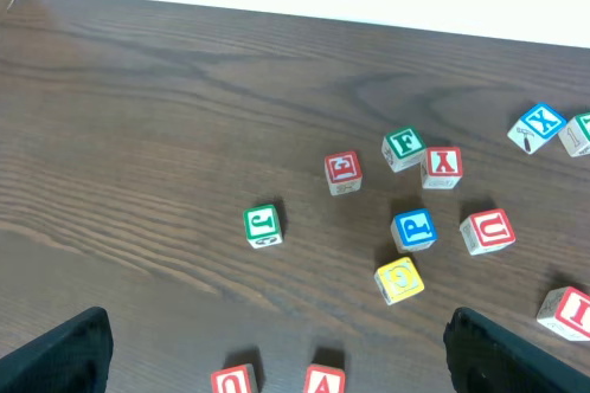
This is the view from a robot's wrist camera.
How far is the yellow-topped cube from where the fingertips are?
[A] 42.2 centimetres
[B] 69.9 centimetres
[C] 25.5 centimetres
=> C
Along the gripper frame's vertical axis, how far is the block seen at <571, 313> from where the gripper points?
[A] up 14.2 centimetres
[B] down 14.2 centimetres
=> B
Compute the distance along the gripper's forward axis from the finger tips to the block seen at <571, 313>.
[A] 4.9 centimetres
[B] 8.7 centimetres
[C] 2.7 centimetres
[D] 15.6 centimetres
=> D
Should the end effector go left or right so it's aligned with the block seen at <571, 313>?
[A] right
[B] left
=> A
